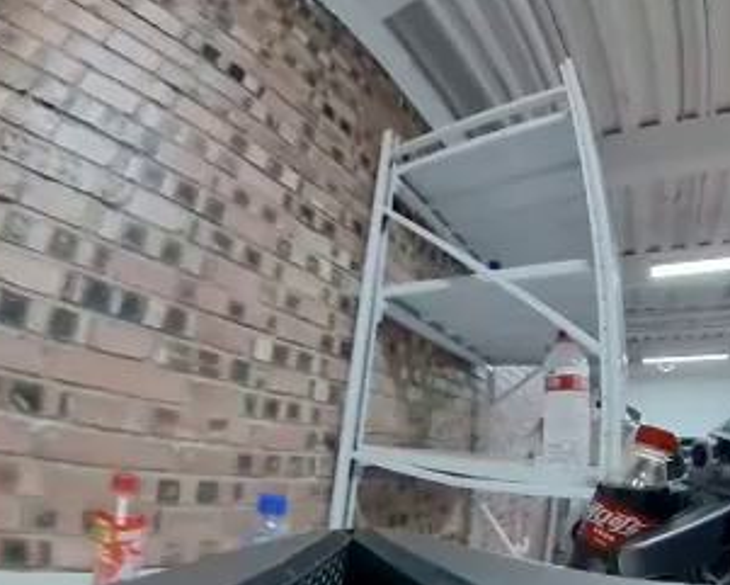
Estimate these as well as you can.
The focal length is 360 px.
How far is the surface at (331, 268) from me, looking through this camera? Report lengths in mm. Digits only.
982
Which one is closer to the lens, the surface at (629, 277) or the surface at (263, 23), in this image?
surface at (263, 23)
how far away is the surface at (316, 311) from the camera in this shot
Report lengths in mm. Digits only.
920
